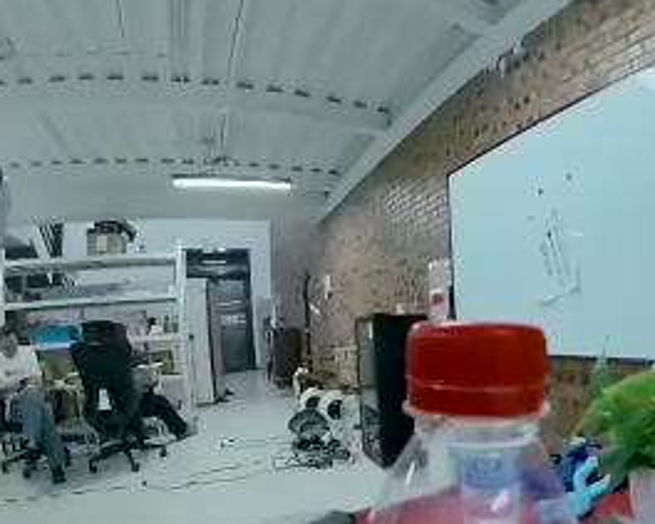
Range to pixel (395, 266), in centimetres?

309.3 cm

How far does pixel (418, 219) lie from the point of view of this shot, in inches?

108.0 in

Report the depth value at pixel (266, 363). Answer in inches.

246.7 in

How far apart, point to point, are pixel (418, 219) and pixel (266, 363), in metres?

4.366 m

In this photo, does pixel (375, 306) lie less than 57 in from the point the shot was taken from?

nope

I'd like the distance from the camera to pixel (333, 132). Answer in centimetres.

390.5 cm

